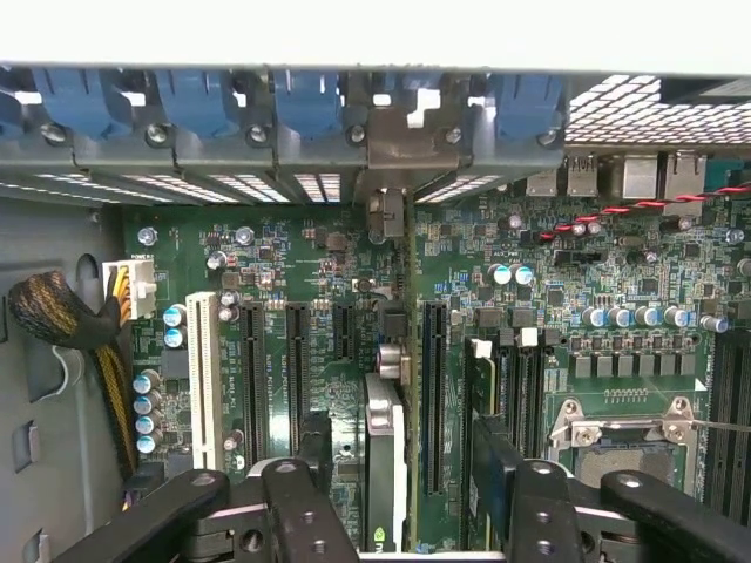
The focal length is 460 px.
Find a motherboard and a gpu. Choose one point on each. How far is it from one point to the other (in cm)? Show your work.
Motherboard: at (587, 270), depth ≈ 21.5 cm
Gpu: at (386, 463), depth ≈ 14.2 cm
Difference in the image plane ≈ 11.4 cm
Depth difference = 21.5 − 14.2 = 7.3 cm
Straight-line distance = √(difference in the image plane² + depth difference²) = √(11.4² + 7.3²) = 13.5 cm
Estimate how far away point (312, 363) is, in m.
0.211
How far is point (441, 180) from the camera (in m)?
0.123
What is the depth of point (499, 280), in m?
0.204
